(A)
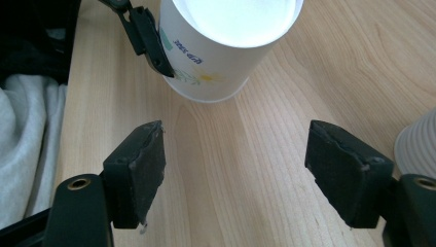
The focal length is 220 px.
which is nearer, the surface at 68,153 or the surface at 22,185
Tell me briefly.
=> The surface at 22,185, by the look of it.
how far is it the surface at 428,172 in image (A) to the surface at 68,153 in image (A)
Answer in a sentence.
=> They're about 291 millimetres apart.
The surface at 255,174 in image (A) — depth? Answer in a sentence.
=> The surface at 255,174 in image (A) sits about 183 millimetres away.
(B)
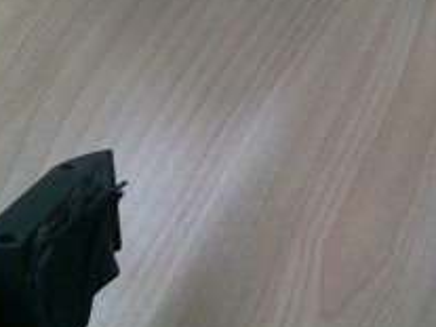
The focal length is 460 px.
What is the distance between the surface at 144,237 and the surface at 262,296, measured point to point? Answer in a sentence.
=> The distance is about 44 millimetres.
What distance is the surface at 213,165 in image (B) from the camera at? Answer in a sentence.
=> I'd estimate 168 millimetres.
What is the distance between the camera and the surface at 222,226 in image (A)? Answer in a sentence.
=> I'd estimate 168 millimetres.
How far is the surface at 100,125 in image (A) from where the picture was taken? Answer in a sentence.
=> I'd say 225 millimetres.
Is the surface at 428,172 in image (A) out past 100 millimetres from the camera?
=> Yes
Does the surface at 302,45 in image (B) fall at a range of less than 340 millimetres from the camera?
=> Yes
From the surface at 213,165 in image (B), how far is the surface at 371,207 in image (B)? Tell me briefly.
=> 60 millimetres
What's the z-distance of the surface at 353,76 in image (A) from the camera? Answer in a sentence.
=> The depth is 215 millimetres.
